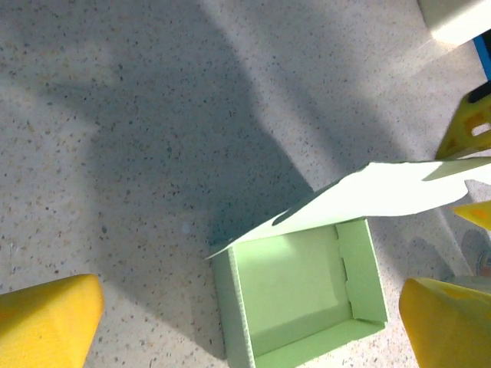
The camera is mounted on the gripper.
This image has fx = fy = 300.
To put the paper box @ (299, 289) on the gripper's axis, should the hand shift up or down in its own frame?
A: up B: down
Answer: B
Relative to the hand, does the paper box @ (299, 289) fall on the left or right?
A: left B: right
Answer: B
